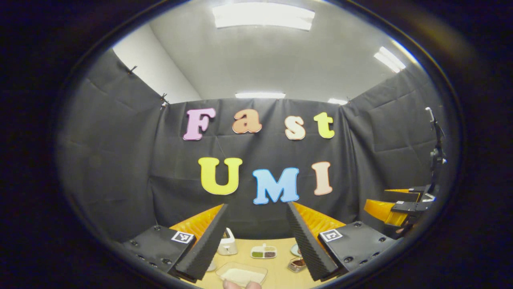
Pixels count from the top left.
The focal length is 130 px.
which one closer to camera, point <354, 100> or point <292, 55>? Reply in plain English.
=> In this photo, of point <354, 100> and point <292, 55>, the one closer to the camera is point <354, 100>.
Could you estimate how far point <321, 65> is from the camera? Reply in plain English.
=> Along the camera's viewing axis, point <321, 65> is 5.7ft out.
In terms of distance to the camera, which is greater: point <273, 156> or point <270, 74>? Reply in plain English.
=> Of point <273, 156> and point <270, 74>, the camera is farther from point <270, 74>.
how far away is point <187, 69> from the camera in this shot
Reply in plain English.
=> The distance between the lens and point <187, 69> is 6.5ft.
